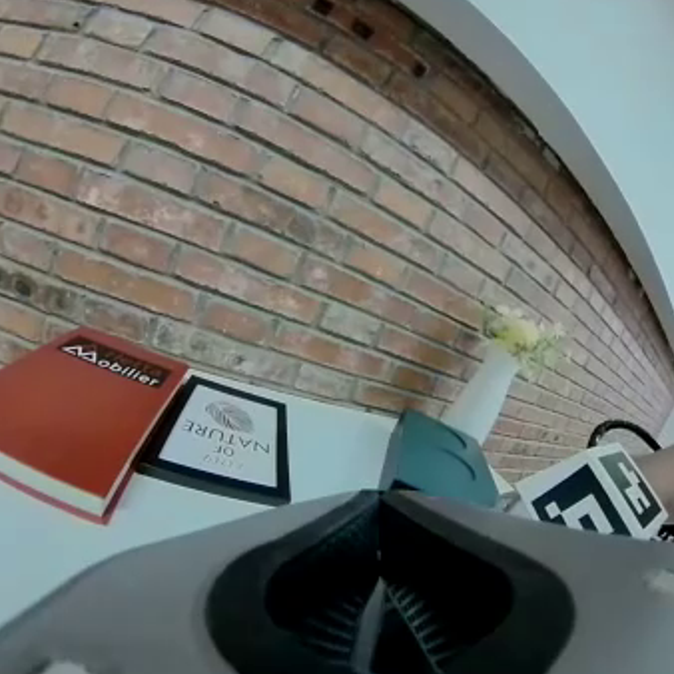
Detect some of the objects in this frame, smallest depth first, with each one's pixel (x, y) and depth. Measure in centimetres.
1. black framed sign: [214, 437]; 32.3 cm
2. teal box: [425, 455]; 39.2 cm
3. yellow flower: [523, 334]; 51.2 cm
4. white vase: [475, 409]; 55.9 cm

